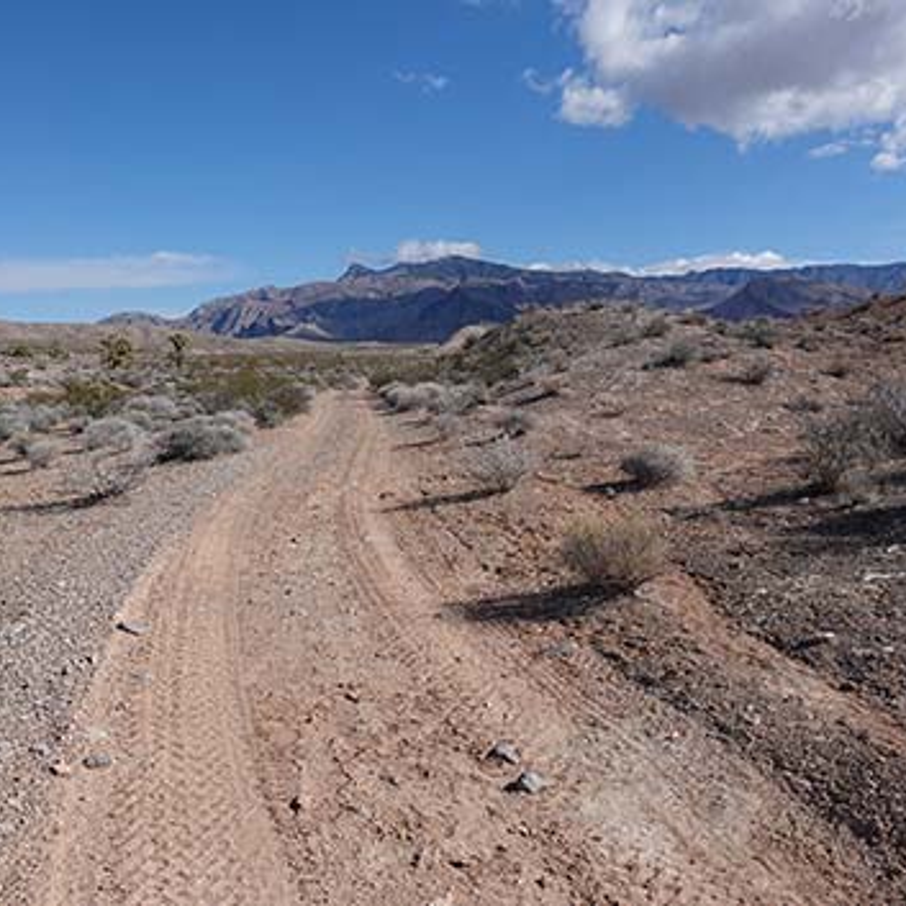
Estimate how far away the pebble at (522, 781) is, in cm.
607.0
